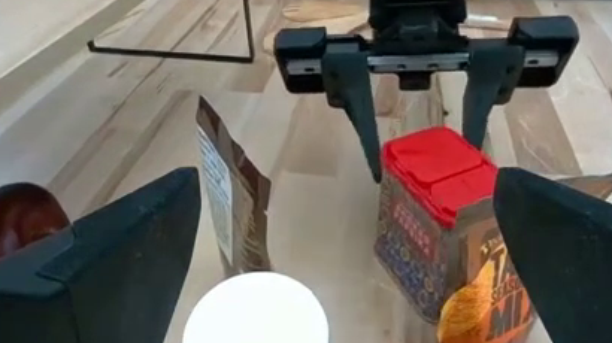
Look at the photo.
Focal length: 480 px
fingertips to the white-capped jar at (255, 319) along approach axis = 2.1 centimeters.
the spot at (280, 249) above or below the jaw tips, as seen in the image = Below.
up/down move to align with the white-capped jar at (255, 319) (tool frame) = 5.6 centimeters down.
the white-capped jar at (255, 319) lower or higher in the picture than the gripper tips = Lower.
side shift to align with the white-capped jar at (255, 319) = 2.1 centimeters left.
